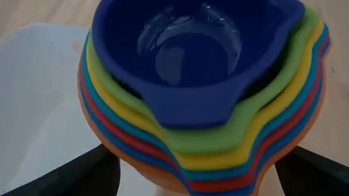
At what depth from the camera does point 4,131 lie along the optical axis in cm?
19.8

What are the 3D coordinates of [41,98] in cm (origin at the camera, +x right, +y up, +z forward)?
(-11.5, -0.1, 22.2)

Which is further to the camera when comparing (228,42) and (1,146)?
(1,146)

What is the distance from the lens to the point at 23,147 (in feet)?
0.70

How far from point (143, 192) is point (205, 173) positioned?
14.5cm

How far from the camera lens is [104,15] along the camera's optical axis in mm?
70

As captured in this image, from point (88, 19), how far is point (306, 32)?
12.38 inches

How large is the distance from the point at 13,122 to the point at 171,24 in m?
0.18

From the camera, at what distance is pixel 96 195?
7.8 centimetres

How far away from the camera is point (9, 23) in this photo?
13.31 inches

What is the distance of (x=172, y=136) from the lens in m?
0.06

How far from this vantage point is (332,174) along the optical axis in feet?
0.24

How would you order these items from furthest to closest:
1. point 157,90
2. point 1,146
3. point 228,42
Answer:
point 1,146 → point 228,42 → point 157,90

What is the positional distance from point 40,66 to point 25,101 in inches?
1.23

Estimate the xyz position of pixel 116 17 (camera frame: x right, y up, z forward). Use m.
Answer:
(-0.017, 0.023, 0.074)

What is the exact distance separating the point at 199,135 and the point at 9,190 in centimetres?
20.3

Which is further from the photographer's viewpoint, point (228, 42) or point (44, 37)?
point (44, 37)

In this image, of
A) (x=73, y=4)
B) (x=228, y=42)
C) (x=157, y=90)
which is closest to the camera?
(x=157, y=90)

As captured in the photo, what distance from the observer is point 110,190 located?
90 mm

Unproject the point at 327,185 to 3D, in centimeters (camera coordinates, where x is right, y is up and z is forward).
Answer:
(4.6, -2.6, 7.3)

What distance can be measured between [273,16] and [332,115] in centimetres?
20.3

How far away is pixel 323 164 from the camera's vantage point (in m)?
0.08

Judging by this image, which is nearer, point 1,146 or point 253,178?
point 253,178
